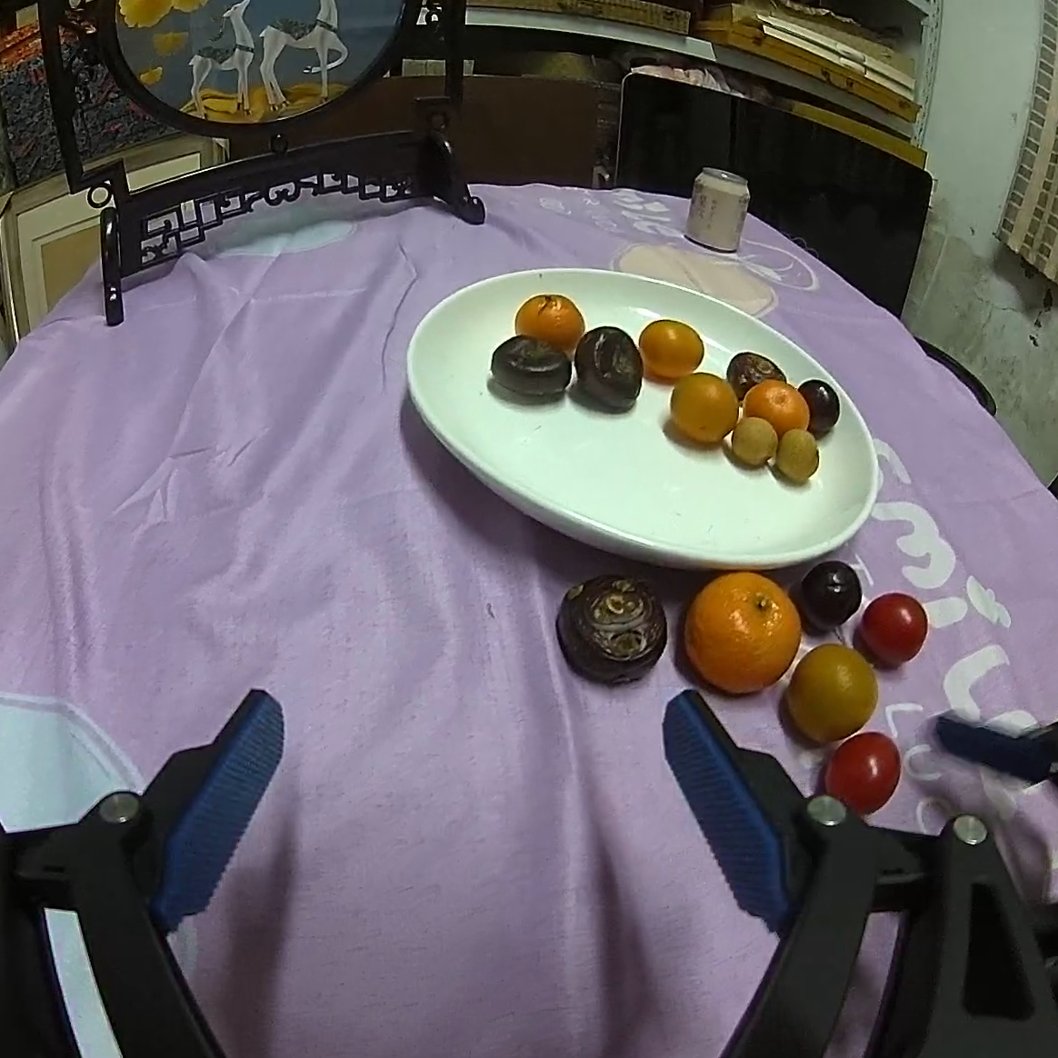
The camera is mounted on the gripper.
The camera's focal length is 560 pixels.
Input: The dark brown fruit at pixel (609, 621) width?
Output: about 0.039 m
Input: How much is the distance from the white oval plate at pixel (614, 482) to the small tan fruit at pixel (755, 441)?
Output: about 0.080 m
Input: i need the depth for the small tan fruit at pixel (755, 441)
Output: about 0.249 m
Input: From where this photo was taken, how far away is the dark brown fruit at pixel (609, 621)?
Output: about 0.185 m
